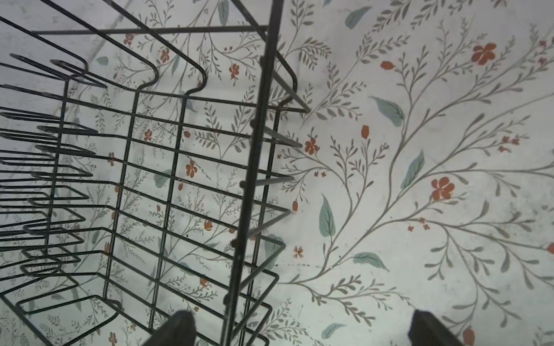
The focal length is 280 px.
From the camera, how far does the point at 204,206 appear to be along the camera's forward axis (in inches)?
11.69

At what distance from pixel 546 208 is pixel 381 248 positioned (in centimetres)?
10.5

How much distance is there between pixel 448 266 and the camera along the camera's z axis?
7.09 inches

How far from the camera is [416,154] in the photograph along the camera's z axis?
192 millimetres

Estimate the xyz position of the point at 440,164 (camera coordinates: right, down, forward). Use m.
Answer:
(0.117, -0.006, 0.184)

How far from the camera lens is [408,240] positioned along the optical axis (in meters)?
0.194

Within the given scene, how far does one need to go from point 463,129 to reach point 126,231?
37.5cm

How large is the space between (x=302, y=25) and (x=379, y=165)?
0.136 m

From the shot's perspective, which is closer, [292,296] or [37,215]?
[292,296]

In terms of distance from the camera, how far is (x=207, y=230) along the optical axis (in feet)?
0.964

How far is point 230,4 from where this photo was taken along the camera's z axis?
288mm

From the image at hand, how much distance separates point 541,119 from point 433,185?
0.074m

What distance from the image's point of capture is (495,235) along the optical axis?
0.547 ft

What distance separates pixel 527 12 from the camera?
0.527ft

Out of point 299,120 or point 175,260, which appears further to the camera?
point 175,260

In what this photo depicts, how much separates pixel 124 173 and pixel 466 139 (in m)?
0.369

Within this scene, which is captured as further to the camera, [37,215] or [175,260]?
[37,215]

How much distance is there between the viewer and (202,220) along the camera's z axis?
0.298 metres

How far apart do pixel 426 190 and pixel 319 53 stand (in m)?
0.138

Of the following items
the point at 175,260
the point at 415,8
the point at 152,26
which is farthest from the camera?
the point at 152,26

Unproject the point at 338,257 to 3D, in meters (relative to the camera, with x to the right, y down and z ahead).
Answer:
(0.051, 0.064, 0.220)

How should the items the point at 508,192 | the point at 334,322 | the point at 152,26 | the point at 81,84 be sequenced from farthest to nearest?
the point at 81,84 → the point at 152,26 → the point at 334,322 → the point at 508,192

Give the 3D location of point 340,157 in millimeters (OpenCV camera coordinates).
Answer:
(54, -12, 222)
